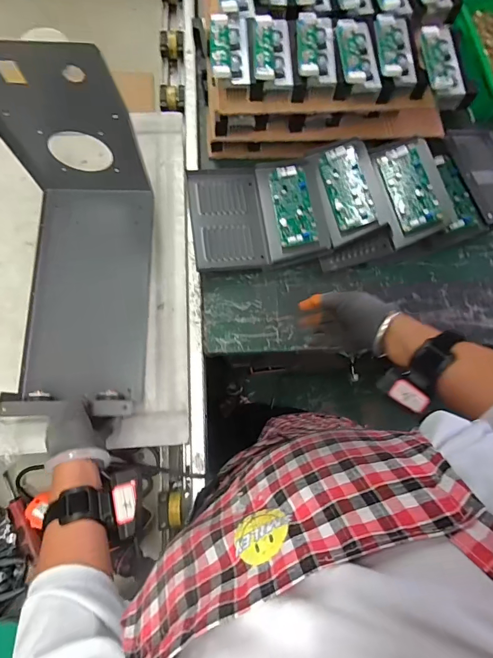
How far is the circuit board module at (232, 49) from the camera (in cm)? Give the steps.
Edge pixels: (227, 15), (232, 85)
Physical size ≈ 10.3 cm
Size in the image = sqrt((232 - 227)^2 + (85 - 15)^2) = 70 px
Focal length ≈ 390 px
Depth = focal length * physical size / size in the image = 390 * 10.3 / 70 = 57.4 cm
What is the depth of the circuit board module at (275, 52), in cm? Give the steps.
Edge pixels: (269, 16), (272, 89)
Physical size ≈ 10.9 cm
Size in the image = sqrt((272 - 269)^2 + (89 - 16)^2) = 73 px
Depth = focal length * physical size / size in the image = 390 * 10.9 / 73 = 58.2 cm
